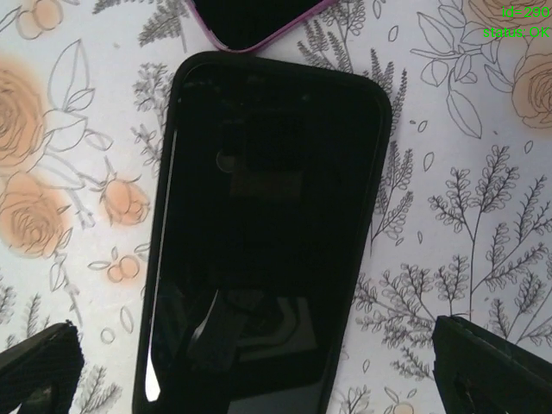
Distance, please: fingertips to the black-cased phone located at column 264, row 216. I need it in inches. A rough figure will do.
2 in.

